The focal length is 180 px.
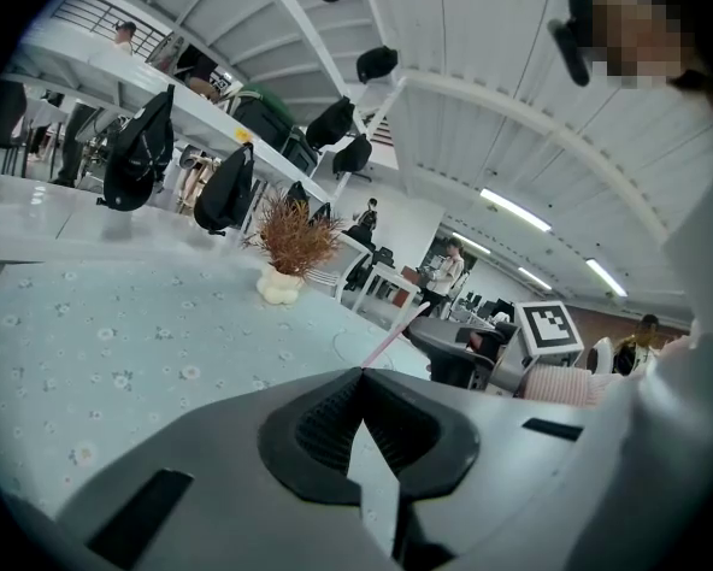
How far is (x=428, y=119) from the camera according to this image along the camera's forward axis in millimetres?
1901

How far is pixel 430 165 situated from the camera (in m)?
3.008

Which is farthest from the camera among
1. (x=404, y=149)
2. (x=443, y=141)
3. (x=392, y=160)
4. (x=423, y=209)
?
(x=423, y=209)

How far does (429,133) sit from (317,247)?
3.093 metres

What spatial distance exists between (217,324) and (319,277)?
3.325 feet

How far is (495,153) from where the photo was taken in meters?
1.793

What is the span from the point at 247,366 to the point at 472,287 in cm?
564.1

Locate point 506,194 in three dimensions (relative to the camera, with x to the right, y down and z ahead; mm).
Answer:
(2631, -1589, 2441)

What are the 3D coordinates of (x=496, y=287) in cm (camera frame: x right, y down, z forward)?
(402.8, 6.7, 446.6)

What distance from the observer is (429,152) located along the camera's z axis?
262.6 centimetres

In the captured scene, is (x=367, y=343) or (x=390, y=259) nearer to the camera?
(x=367, y=343)

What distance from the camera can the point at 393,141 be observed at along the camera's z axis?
7.912 ft

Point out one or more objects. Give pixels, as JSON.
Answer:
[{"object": "straw", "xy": [388, 341]}]

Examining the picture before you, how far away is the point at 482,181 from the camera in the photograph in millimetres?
2546

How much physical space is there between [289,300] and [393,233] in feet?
14.593

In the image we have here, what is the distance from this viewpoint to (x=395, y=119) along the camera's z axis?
1979 mm

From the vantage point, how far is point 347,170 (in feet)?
2.686

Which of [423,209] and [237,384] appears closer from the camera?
[237,384]
